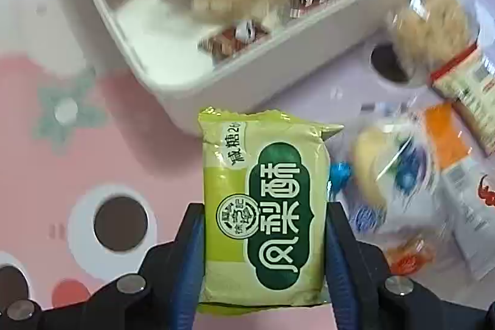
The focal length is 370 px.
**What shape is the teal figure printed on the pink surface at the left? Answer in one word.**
Star

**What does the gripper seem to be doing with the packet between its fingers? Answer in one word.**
Grasping

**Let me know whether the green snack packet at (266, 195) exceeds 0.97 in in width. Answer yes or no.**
yes

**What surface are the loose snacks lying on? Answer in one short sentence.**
They are on a pastel-coloured surface printed with cartoon-like designs.

